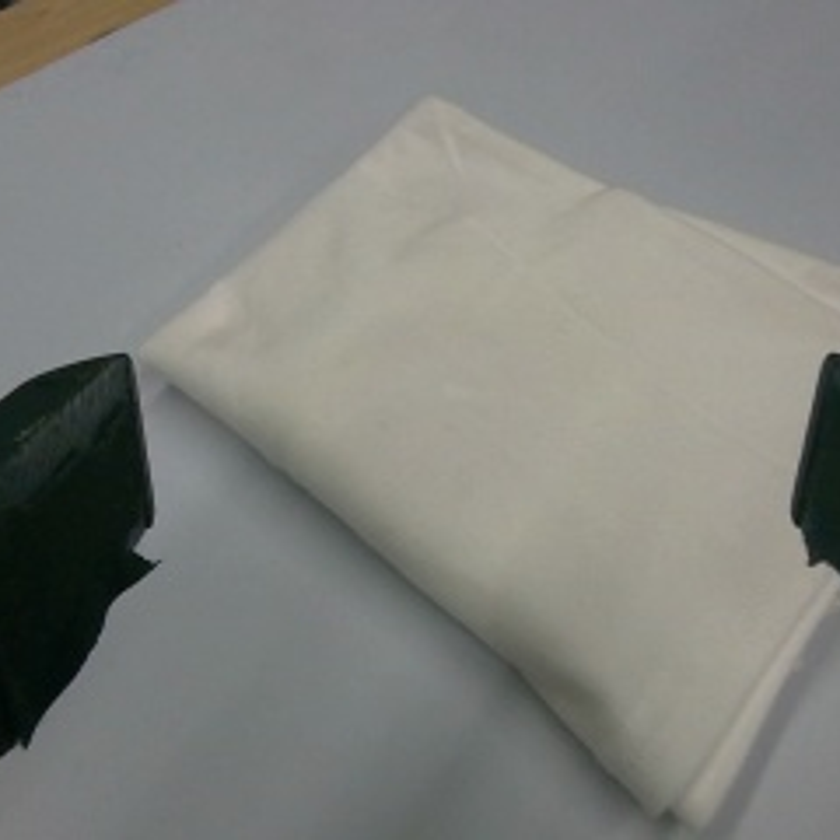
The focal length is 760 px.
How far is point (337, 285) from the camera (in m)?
0.215
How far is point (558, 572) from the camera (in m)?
0.173
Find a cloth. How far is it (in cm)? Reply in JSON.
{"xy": [519, 460], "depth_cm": 18.8}
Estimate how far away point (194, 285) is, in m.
0.256
